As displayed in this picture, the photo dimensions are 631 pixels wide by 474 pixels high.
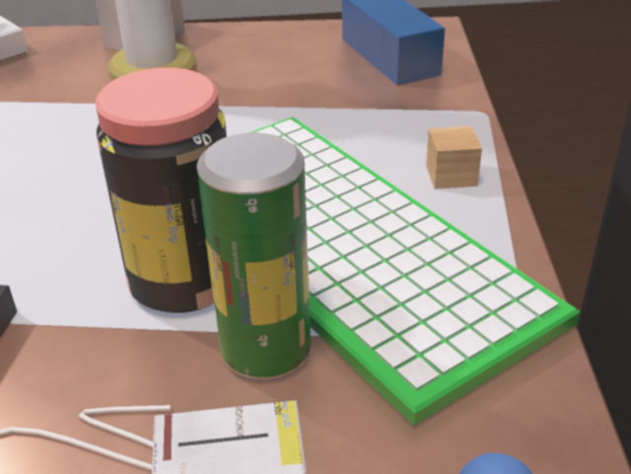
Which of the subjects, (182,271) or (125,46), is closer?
(182,271)

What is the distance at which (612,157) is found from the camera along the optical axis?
7.664 feet

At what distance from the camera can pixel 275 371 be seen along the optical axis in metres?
0.46

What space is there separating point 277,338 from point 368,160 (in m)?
0.24

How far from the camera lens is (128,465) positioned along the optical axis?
419mm

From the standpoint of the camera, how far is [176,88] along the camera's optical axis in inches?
17.93

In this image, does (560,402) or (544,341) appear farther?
(544,341)

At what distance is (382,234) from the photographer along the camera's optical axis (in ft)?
1.78

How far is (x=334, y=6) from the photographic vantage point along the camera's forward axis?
3226 millimetres

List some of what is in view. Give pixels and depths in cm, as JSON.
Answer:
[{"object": "jar", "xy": [160, 182], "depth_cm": 44.4}, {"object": "keyboard", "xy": [410, 286], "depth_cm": 49.9}]

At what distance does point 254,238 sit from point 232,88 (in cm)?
38.4

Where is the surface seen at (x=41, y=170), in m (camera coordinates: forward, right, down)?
(0.647, -0.217, -0.053)

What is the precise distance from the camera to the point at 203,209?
409 mm

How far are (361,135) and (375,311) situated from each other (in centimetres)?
23.5

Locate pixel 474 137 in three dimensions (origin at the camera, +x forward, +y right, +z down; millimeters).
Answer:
(608, 118, -74)

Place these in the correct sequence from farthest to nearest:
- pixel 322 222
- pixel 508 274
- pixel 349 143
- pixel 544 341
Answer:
pixel 349 143 > pixel 322 222 > pixel 508 274 > pixel 544 341

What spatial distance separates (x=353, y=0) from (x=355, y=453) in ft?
1.65

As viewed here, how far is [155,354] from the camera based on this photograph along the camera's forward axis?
48.2 cm
